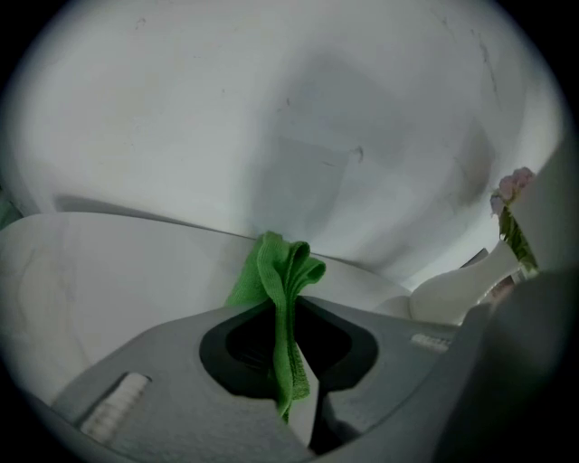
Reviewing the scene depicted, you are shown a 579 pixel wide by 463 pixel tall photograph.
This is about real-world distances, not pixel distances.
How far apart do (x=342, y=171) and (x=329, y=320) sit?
0.332 ft

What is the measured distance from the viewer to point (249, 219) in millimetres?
126

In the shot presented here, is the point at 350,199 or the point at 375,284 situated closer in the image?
the point at 350,199

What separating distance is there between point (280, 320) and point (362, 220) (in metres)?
0.124

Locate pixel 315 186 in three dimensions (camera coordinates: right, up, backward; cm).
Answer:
(2.3, 3.4, -10.4)

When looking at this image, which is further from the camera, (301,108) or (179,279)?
(179,279)

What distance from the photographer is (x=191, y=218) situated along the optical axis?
0.119m

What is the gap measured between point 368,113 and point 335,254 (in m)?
0.158

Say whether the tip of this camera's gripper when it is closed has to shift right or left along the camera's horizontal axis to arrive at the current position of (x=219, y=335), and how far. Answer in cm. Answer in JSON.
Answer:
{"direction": "left", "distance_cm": 3.9}

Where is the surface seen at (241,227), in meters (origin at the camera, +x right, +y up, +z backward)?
(-0.045, 0.002, -0.132)

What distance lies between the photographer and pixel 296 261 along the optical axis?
10.9 cm

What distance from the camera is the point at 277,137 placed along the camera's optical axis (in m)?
0.077

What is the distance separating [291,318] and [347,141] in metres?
0.136

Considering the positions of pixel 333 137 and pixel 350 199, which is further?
pixel 350 199

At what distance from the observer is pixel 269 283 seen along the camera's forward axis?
0.321 ft

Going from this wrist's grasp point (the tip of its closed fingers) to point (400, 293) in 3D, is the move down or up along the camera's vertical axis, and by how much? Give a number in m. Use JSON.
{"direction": "down", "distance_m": 0.069}

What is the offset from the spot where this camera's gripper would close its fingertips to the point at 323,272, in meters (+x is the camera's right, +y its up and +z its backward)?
(0.025, 0.014, -0.007)

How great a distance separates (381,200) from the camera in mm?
115

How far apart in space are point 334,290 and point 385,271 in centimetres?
15.7

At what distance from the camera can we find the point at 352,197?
113 mm

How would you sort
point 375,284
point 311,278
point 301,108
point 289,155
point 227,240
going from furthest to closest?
point 375,284 → point 227,240 → point 311,278 → point 289,155 → point 301,108

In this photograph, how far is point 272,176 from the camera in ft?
0.318

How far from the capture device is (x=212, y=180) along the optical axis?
94 mm

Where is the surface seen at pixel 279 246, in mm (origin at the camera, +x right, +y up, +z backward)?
(-6, -13, -105)

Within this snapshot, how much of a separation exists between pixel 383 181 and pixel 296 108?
9.1cm

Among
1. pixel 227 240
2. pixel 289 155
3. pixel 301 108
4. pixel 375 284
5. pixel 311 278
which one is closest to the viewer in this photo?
pixel 301 108

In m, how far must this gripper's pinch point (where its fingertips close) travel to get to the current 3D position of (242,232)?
0.078
